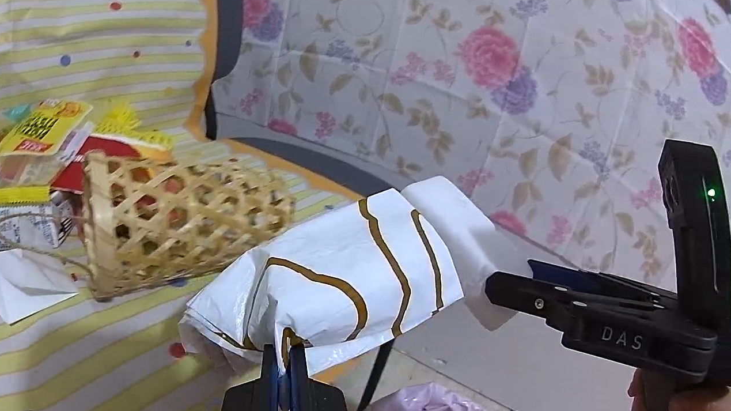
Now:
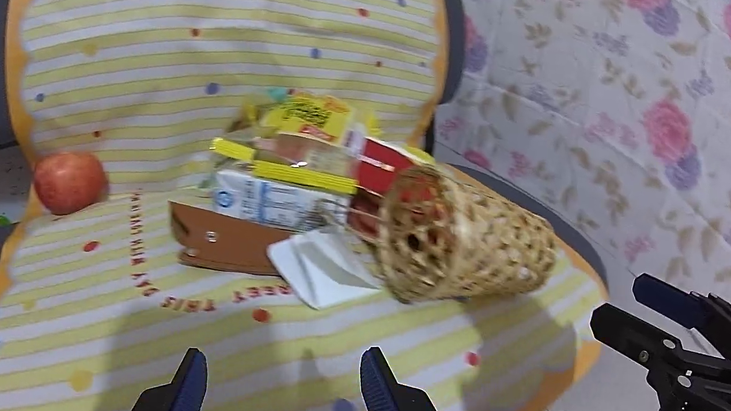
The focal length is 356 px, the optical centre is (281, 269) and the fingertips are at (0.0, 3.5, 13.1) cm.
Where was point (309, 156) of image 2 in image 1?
[26, 171]
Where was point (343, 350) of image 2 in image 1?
[32, 363]
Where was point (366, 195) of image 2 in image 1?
[75, 197]
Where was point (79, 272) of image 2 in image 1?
out of view
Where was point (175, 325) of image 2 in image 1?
out of view
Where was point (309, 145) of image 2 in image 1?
[26, 160]
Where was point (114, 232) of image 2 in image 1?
out of view
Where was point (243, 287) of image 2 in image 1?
out of view
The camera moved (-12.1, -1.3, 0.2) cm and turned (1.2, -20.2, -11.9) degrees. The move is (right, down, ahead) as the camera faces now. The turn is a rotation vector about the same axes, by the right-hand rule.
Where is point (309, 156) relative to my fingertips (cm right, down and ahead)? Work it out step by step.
In image 1: (26, 171)
Lens distortion: too large to triangulate
Estimated depth ≈ 26.5 cm
Right of the camera ≈ 2.2 cm
Down from the camera ≈ -8.7 cm
Offset = (right, down, depth) - fingertips = (2.2, -8.7, 26.5) - (0.0, 3.5, 13.1) = (2.2, -12.2, 13.4) cm
Between the fingers? no
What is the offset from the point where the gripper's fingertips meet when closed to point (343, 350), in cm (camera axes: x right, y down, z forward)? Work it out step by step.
In image 1: (32, 363)
Lens distortion: too large to triangulate
Estimated depth ≈ 19.8 cm
Right of the camera ≈ 3.6 cm
Down from the camera ≈ 4.7 cm
Offset = (right, down, depth) - fingertips = (3.6, 4.7, 19.8) - (0.0, 3.5, 13.1) = (3.6, 1.2, 6.7) cm
Between the fingers? no
